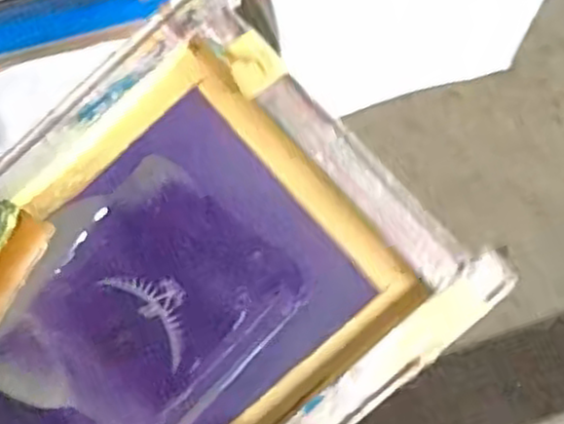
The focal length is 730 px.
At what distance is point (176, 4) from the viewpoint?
2.174ft

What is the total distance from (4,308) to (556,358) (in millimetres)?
1426

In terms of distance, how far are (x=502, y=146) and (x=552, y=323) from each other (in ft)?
1.504

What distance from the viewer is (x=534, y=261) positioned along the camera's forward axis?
6.063 feet

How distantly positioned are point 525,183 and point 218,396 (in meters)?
1.463

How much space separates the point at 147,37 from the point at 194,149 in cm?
10.5

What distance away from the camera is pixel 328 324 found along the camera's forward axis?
0.641 m

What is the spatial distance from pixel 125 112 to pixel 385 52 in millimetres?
644

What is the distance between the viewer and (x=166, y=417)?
2.054ft

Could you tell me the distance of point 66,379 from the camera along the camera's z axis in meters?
0.632

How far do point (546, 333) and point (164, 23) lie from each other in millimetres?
1373

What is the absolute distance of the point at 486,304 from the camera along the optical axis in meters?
0.628

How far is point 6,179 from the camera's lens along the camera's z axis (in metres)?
0.639

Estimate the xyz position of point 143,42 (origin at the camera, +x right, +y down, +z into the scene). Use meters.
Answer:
(-0.124, -0.148, 0.662)

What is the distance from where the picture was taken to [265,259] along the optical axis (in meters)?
0.649

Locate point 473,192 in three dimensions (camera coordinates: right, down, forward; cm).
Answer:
(46.4, -3.9, 194.1)

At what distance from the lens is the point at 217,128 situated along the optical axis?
2.187 feet

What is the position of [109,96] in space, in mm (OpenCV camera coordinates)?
(-153, -101, 652)
